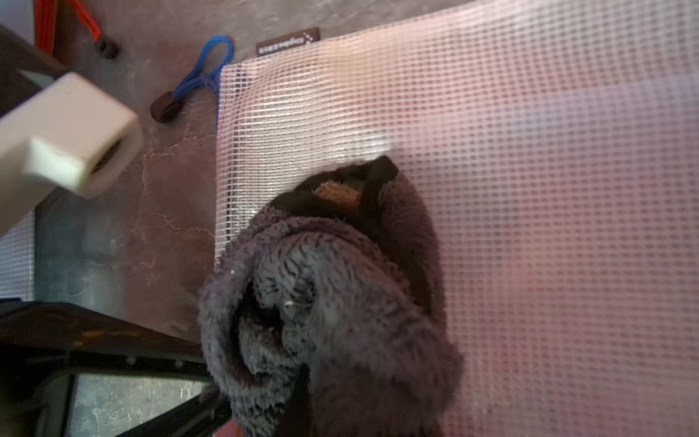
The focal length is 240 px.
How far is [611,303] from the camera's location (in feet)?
0.275

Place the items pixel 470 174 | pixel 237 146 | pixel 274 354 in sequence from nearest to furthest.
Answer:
pixel 274 354 < pixel 470 174 < pixel 237 146

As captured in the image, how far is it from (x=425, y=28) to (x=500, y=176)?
68mm

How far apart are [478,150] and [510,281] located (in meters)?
0.048

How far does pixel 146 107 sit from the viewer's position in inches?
6.03

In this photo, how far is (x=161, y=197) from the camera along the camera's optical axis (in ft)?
0.471

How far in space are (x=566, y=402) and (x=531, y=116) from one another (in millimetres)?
98

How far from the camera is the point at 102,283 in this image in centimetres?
15.0

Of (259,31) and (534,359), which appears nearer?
(534,359)

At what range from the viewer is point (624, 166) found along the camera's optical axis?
0.085m

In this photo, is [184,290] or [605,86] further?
[184,290]

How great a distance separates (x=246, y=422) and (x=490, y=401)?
0.286ft

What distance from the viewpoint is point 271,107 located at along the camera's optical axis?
124 millimetres

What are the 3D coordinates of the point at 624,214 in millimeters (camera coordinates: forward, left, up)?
(84, -96, 1)

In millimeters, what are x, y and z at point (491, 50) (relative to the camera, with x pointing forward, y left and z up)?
(100, -60, 63)

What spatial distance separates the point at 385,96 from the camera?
10.9 centimetres

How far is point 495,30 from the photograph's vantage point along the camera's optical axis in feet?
0.329
